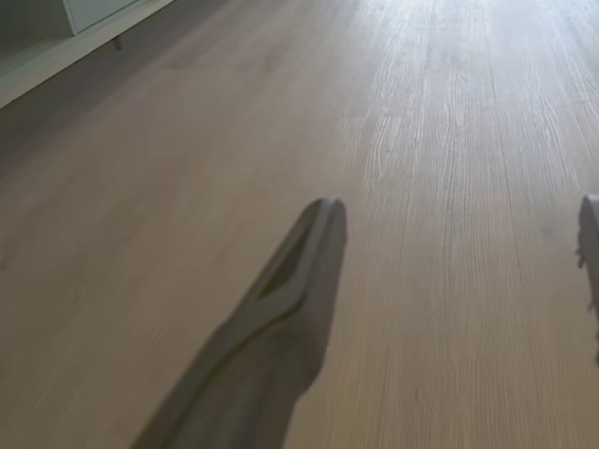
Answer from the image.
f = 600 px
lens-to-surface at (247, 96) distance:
1.50 metres.
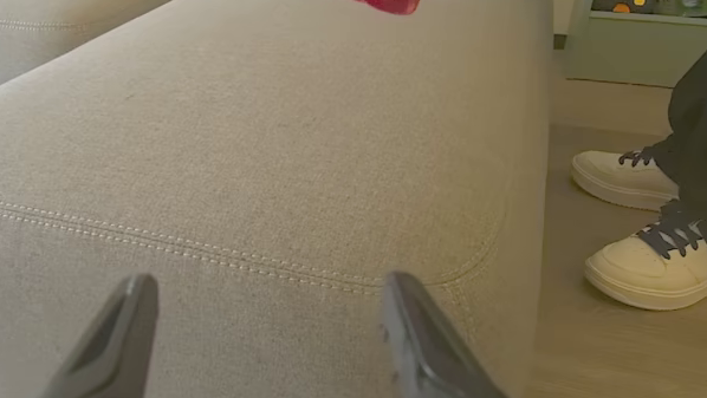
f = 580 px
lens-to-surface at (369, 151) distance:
0.43 metres.
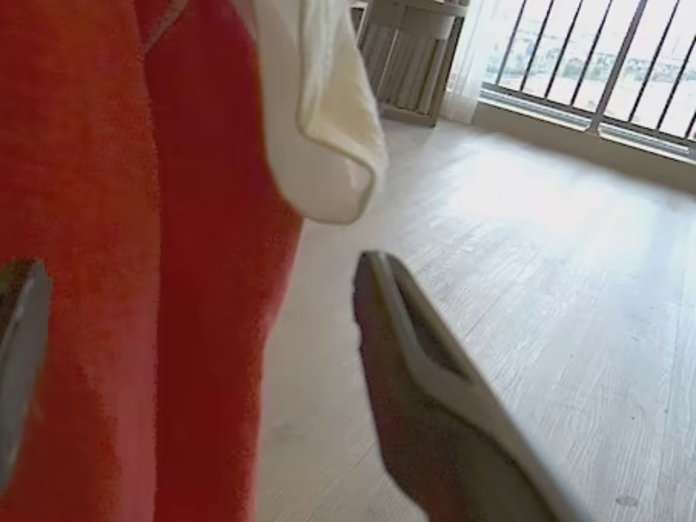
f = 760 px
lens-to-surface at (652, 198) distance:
3.01 metres.
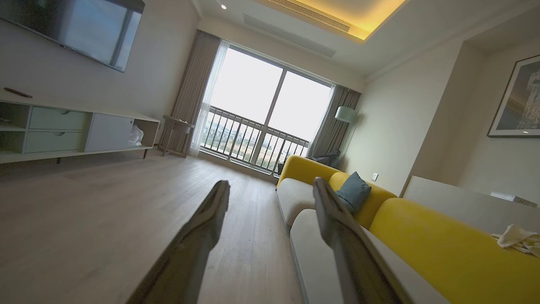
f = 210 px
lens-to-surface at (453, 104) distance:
1.67 metres.
